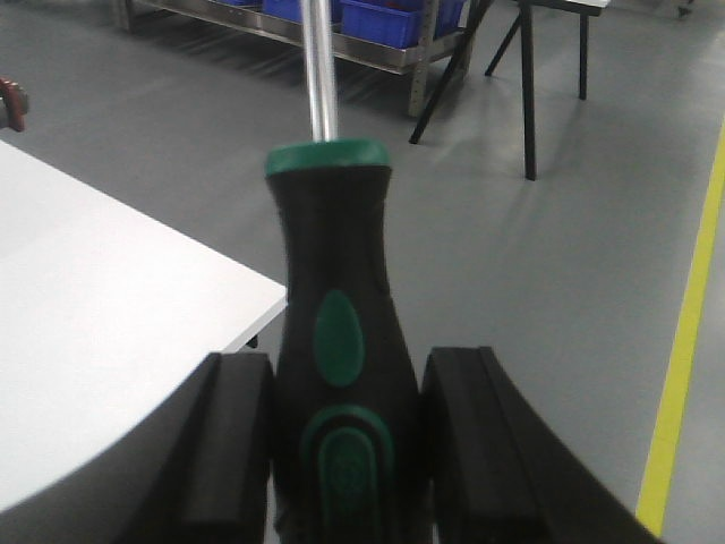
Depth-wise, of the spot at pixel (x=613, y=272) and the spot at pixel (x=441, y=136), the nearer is the spot at pixel (x=613, y=272).
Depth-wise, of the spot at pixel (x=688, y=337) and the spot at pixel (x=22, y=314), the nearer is the spot at pixel (x=22, y=314).
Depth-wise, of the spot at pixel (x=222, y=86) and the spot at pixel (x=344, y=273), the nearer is the spot at pixel (x=344, y=273).
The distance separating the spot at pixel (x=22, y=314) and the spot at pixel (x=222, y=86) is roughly 2.47 metres.
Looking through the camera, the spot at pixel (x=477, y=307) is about 1.71 metres away.
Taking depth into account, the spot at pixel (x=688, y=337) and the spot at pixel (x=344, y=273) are 1.89 metres apart.
